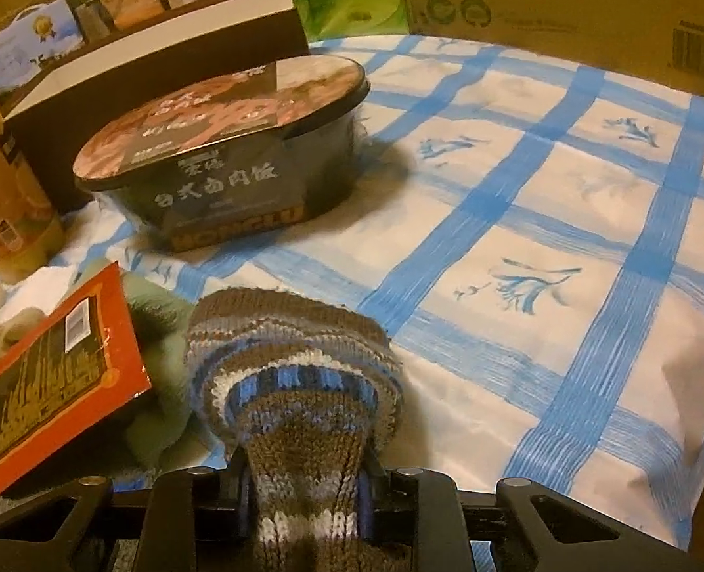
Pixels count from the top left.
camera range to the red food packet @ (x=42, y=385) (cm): 20.6
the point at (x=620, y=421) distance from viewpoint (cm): 19.0
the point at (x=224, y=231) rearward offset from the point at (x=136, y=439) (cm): 11.9
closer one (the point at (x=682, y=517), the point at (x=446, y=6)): point at (x=682, y=517)
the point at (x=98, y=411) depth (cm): 18.4
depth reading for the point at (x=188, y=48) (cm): 35.7
